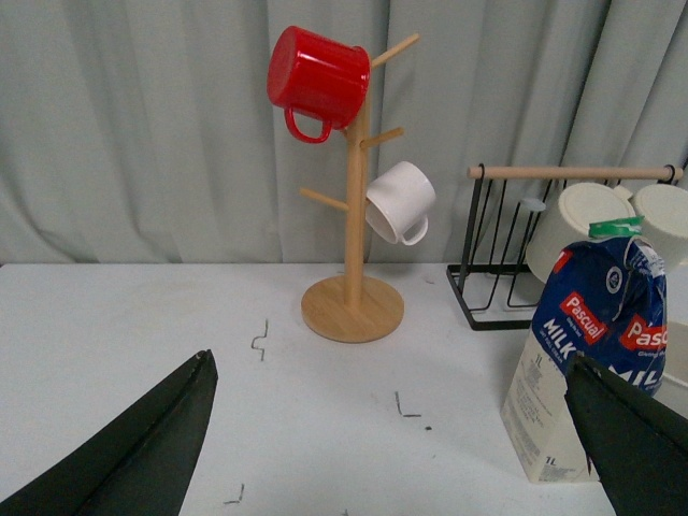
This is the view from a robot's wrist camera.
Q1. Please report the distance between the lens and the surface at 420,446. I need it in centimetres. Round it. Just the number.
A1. 38

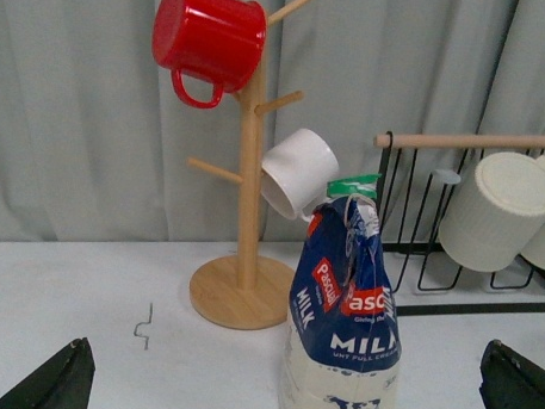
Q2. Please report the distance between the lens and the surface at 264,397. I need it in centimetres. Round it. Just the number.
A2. 40

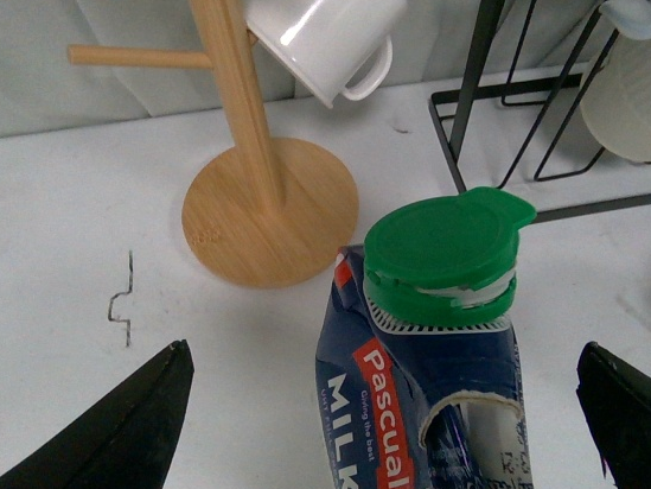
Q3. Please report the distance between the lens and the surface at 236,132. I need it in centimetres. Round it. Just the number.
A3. 26

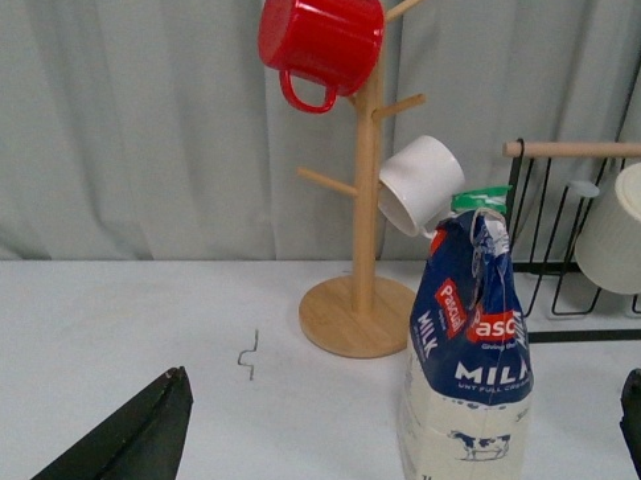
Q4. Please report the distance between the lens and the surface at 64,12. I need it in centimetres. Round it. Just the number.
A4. 48

